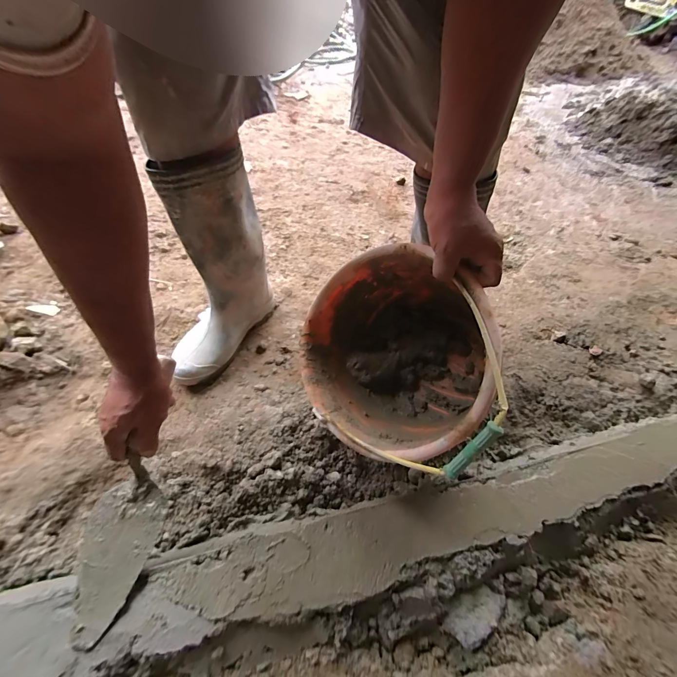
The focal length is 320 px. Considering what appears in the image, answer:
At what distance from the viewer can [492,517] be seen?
1.448ft

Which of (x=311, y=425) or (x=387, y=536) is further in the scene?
(x=311, y=425)

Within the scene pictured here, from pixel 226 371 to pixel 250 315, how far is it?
12.1cm

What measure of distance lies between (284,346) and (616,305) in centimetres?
80.9

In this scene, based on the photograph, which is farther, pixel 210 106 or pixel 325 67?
pixel 325 67

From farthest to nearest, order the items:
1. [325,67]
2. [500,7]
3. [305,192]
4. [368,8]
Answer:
1. [325,67]
2. [305,192]
3. [368,8]
4. [500,7]

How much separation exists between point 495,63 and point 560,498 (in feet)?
1.818

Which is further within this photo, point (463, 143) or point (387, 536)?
point (387, 536)

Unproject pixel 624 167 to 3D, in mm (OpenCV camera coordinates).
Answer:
(1151, -690, 1275)

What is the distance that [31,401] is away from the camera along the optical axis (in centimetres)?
58.7

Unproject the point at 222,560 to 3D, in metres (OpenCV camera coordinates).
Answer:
(-0.145, 0.277, 0.395)

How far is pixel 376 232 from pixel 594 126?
1.257 metres

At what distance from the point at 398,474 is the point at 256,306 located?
0.434 meters

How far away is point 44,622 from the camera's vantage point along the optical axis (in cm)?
35.4

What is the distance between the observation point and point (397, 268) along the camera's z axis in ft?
1.610

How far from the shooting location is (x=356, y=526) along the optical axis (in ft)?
1.396

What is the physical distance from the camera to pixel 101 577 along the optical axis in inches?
14.67

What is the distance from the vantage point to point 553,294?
79.5cm

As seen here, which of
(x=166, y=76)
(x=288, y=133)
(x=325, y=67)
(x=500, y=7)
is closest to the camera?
(x=500, y=7)

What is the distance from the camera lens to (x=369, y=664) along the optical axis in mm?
386

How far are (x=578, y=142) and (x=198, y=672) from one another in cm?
202.7

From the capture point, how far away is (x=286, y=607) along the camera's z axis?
0.375m

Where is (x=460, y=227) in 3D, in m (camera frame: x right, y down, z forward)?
(0.136, -0.123, 0.351)
